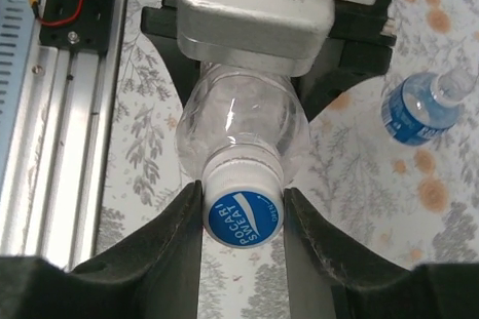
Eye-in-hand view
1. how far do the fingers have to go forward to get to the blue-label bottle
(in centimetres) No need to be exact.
19
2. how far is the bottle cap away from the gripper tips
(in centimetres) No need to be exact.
1
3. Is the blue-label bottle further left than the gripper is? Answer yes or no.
No.
